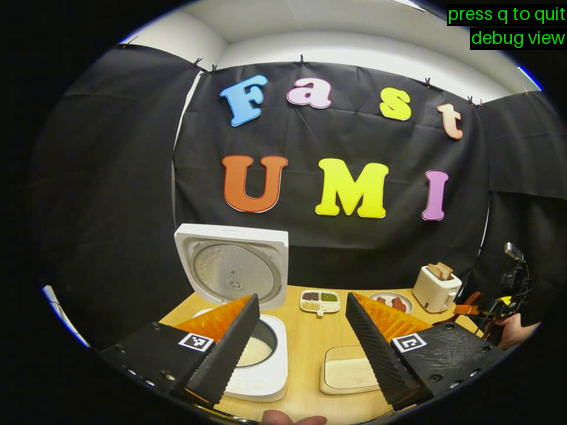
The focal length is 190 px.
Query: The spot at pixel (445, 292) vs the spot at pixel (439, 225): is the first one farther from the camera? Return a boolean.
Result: False
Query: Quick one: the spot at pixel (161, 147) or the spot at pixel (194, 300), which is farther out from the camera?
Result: The spot at pixel (161, 147)
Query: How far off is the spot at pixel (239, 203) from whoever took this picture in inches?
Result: 34.8 inches
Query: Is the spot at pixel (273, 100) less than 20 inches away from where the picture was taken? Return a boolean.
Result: False
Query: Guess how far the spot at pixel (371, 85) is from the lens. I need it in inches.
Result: 27.6 inches
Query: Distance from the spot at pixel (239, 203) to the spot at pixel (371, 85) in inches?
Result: 39.0 inches
